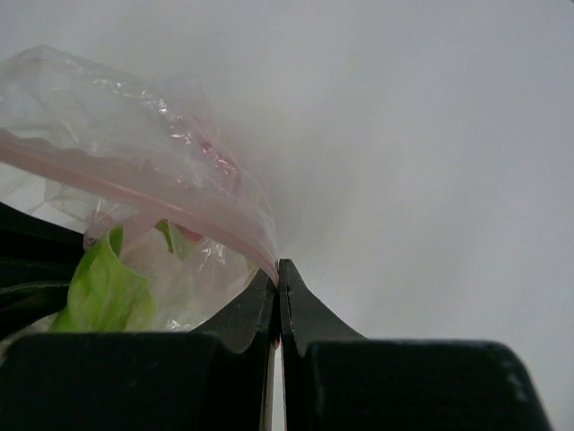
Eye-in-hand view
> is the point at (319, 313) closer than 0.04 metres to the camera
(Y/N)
N
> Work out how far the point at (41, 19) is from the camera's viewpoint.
The point at (41, 19) sits about 31.8 centimetres away.
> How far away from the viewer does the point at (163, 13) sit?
33.9 centimetres from the camera.
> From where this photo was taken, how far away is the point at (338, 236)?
Somewhere near 36.9 centimetres.
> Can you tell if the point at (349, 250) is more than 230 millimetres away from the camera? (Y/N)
Y
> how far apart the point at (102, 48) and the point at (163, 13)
It's about 6.8 centimetres.
